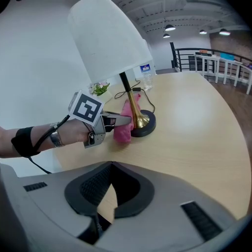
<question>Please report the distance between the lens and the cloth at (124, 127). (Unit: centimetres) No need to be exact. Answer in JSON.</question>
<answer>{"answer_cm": 26}</answer>
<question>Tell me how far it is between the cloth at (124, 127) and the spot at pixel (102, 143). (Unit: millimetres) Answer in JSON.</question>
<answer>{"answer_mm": 126}</answer>
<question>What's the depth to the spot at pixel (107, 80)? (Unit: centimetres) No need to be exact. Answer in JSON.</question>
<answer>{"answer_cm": 90}</answer>
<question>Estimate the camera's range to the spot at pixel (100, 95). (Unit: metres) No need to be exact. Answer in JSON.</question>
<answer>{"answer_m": 0.54}</answer>
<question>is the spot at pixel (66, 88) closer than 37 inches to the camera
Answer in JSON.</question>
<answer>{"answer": true}</answer>
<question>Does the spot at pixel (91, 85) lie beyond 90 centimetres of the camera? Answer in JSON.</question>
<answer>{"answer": false}</answer>
